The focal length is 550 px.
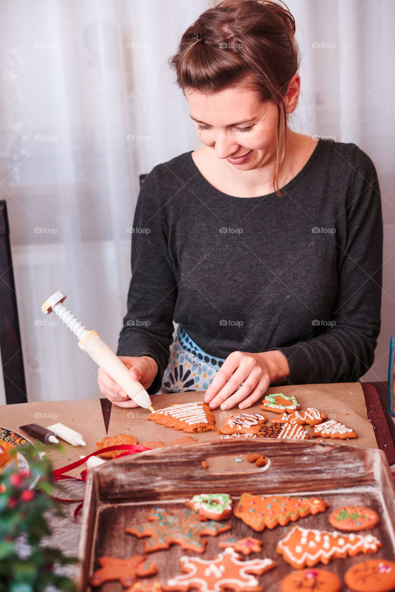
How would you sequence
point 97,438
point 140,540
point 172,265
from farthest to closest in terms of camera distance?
point 172,265, point 97,438, point 140,540

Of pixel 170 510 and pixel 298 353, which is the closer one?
pixel 170 510

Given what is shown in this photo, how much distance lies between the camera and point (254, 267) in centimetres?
138

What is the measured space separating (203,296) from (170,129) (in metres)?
0.75

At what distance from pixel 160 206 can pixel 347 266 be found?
0.50 meters

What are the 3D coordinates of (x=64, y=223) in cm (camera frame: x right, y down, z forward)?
(-48, -26, 197)

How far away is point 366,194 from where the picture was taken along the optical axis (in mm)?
1363

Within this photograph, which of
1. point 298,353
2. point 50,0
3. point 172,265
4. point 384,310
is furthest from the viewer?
point 384,310

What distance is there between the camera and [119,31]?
5.87ft

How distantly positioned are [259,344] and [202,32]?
2.40ft

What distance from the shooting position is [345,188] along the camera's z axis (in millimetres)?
1357

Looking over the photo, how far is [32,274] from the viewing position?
2018 mm

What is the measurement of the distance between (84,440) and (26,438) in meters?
0.11

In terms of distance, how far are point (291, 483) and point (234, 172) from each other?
863 mm

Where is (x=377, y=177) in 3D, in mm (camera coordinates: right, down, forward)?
(453, -300, 1397)

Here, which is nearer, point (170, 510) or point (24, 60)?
point (170, 510)

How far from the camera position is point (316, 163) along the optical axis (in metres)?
1.39

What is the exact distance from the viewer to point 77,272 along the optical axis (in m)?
2.03

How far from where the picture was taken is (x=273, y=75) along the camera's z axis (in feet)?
3.76

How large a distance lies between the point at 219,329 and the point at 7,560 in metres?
1.01

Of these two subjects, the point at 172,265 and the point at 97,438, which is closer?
the point at 97,438

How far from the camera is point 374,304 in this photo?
1.37m

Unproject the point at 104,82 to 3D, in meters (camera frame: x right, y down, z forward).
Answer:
(-0.31, -0.71, 1.84)
